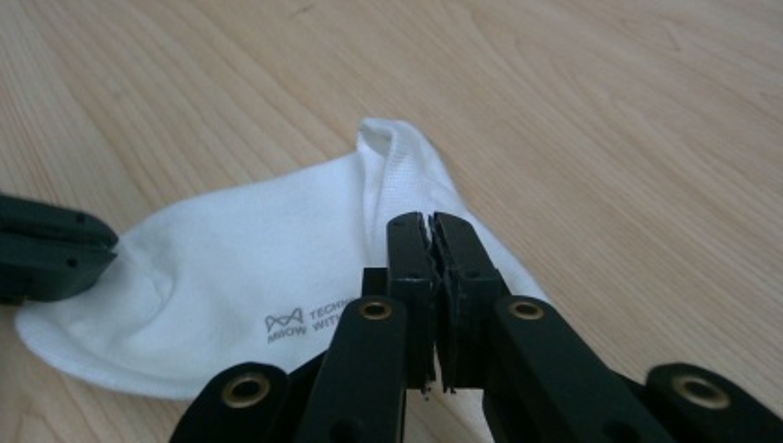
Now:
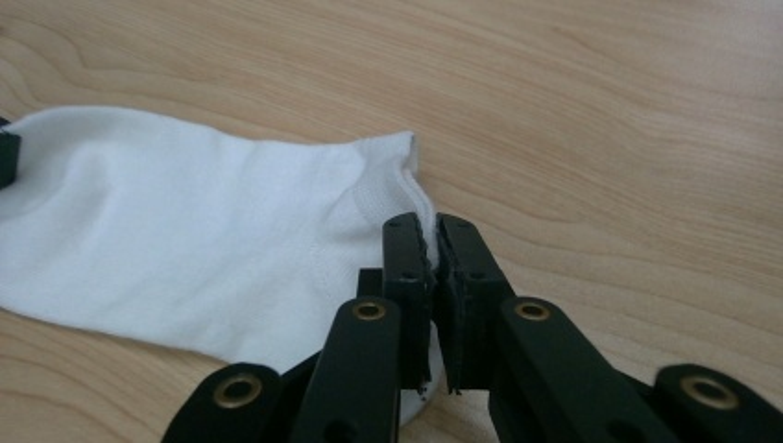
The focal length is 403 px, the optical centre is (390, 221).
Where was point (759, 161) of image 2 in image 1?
out of view
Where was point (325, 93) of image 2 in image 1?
out of view
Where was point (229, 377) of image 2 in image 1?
on the gripper
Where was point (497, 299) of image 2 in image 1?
on the gripper
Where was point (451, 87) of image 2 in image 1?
out of view
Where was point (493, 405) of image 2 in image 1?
on the gripper
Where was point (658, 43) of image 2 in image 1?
out of view
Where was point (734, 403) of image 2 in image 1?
on the gripper
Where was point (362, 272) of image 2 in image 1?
on the gripper
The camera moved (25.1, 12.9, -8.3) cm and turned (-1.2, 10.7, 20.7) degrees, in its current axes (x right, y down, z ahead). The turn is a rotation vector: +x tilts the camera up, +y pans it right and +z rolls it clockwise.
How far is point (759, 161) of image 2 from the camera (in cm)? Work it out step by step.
In image 1: out of view, so can't triangulate
Depth: about 13.9 cm
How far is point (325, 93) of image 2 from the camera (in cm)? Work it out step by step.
In image 1: out of view, so can't triangulate
Depth: about 16.7 cm
